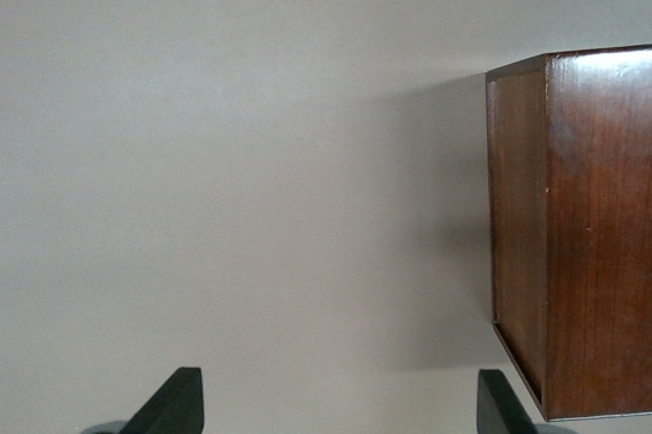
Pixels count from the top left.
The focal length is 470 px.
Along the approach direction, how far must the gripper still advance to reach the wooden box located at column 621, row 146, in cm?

approx. 23.8cm

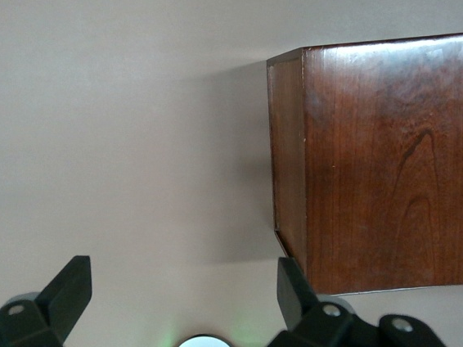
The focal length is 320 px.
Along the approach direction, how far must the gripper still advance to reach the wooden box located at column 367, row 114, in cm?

approx. 23.8cm

